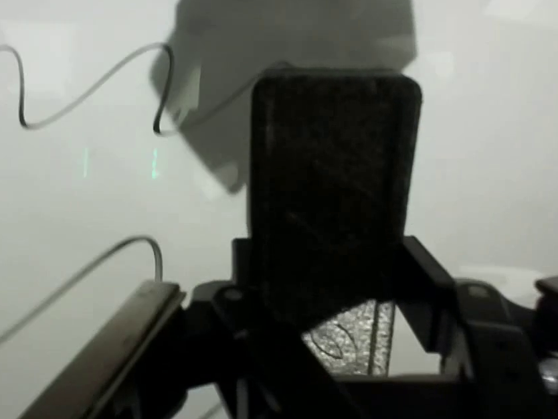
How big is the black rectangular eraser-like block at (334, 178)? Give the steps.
Physical size ≈ 7.6 cm
Edges: (331, 316), (337, 70)
Size in pixels = √((337 − 331)² + (316 − 70)²) = 246 px
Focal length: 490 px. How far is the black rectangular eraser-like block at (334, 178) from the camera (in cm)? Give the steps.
Depth = focal length × physical size ÷ size in pixels = 490 × 7.6 ÷ 246 = 15.1 cm
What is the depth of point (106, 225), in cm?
31.2
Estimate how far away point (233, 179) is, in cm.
32.0
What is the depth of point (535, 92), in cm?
32.4
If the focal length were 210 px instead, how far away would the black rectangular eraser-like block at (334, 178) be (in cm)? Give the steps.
Depth = focal length × physical size ÷ size in pixels = 210 × 7.6 ÷ 246 = 6.5 cm
